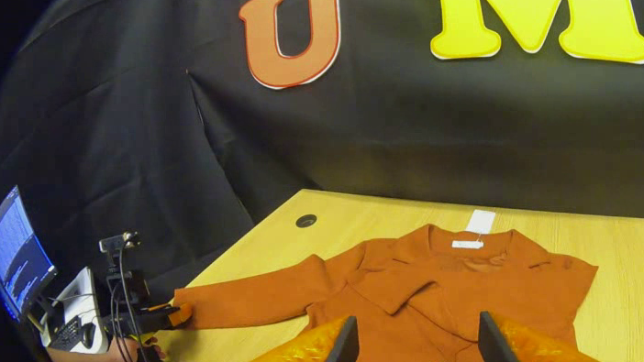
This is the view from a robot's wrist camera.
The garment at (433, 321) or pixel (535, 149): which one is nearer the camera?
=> The garment at (433, 321)
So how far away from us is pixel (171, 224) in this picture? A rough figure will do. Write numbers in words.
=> Thirty-six inches
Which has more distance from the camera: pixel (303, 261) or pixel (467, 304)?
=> Pixel (303, 261)
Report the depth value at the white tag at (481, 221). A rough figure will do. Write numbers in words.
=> Twenty-one inches
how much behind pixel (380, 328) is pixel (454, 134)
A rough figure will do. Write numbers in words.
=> Five inches
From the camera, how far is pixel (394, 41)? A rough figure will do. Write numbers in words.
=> Eighteen inches
